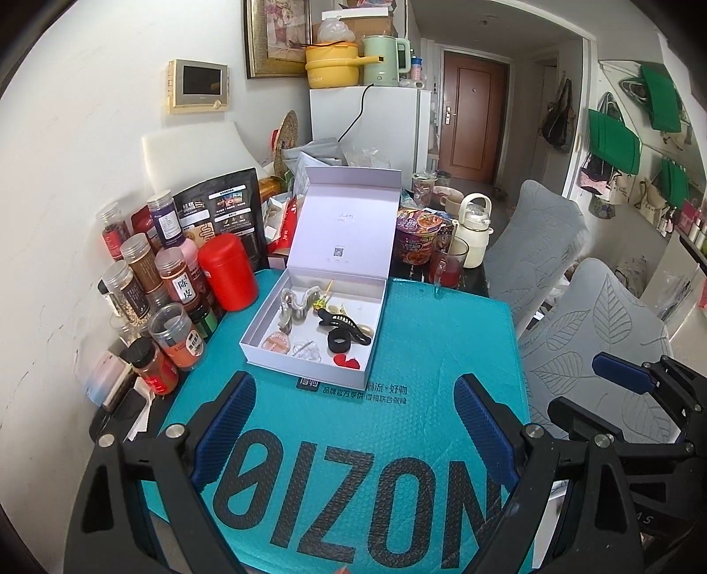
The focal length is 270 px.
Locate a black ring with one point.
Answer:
(340, 343)

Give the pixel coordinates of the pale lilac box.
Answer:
[309, 353]

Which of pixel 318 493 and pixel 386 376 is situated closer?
pixel 318 493

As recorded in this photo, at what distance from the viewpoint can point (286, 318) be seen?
51.3 cm

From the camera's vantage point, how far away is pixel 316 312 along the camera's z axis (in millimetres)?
567

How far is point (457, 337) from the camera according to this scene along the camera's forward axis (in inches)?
19.85

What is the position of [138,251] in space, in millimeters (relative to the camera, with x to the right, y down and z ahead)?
(-384, -85, 370)

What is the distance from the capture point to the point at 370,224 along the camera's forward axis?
581 millimetres

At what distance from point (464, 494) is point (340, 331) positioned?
1.164 feet

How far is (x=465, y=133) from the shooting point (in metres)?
3.11

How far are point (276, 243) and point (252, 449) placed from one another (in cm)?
46.1

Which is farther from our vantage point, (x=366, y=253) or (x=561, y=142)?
(x=561, y=142)

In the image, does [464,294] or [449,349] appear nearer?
[449,349]

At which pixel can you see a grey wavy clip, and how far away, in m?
[297,307], 0.529 m

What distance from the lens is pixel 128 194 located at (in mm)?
408

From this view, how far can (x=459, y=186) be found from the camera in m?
3.25

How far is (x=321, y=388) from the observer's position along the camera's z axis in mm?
441

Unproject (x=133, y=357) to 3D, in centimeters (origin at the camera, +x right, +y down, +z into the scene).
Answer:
(-38.3, 10.3, 35.3)

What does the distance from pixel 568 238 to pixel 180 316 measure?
3.061 ft

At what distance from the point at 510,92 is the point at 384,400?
4.03 meters
